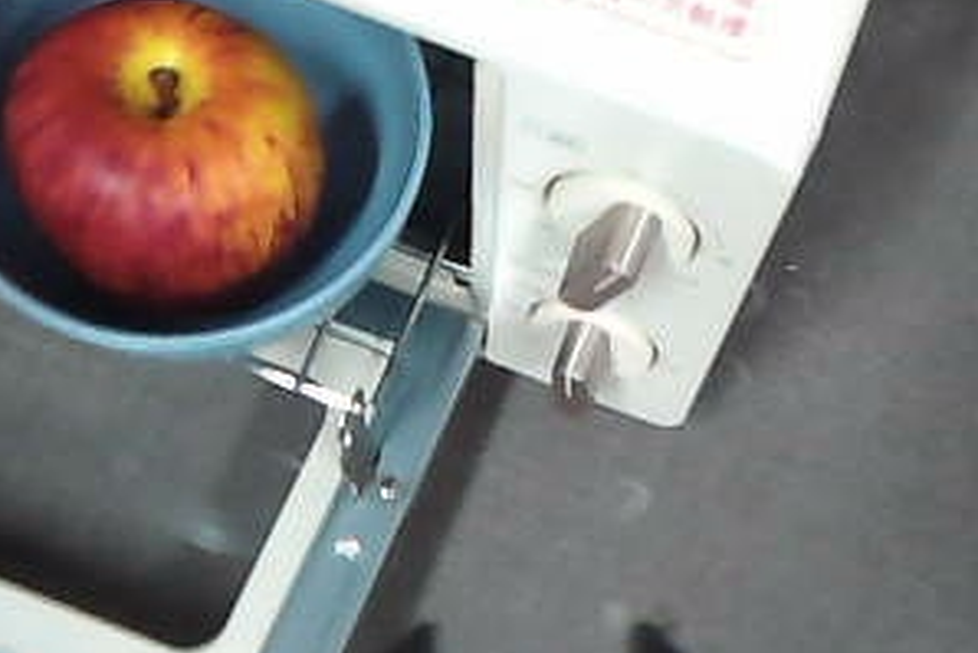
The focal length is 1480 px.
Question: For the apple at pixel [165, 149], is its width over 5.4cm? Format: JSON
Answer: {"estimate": true}

